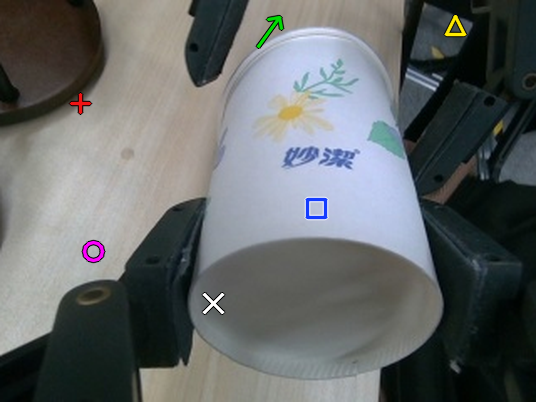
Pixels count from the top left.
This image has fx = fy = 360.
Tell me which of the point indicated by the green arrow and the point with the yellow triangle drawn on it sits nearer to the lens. the point indicated by the green arrow
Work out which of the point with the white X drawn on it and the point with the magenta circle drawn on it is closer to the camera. the point with the white X drawn on it
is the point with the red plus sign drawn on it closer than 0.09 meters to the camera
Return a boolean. false
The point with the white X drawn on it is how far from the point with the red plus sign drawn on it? about 0.148 meters
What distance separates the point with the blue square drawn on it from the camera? about 0.062 meters
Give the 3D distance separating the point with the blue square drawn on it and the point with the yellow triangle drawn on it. about 1.834 meters
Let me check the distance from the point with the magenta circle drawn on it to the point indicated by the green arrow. about 0.191 meters
